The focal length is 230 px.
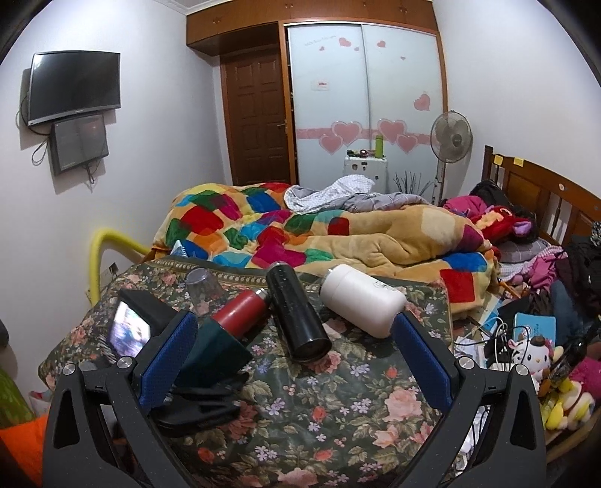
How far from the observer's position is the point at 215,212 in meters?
0.900

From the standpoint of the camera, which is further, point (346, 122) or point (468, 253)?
point (346, 122)

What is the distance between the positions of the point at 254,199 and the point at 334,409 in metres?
0.984

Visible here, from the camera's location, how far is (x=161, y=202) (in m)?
1.698

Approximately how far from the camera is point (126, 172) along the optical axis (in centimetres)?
125.4

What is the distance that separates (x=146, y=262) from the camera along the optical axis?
0.748 metres

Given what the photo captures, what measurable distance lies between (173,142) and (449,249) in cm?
218.4

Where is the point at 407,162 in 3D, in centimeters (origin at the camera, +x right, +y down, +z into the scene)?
(108.6, -82.0, 191.6)

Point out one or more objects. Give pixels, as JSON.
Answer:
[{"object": "colourful quilt", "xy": [263, 229]}]

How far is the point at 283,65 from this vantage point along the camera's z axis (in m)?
1.638

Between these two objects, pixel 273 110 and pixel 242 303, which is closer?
pixel 242 303

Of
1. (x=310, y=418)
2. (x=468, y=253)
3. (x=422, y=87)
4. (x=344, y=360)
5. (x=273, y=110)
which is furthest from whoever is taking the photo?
(x=273, y=110)

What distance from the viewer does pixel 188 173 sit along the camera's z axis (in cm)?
206.3

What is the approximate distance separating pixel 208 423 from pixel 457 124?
2012mm

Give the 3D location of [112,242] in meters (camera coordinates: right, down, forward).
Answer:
(-1.166, -0.037, 1.165)

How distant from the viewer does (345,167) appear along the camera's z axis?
1.778 m

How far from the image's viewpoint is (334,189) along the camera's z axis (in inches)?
41.86

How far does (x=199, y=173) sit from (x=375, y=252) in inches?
86.85
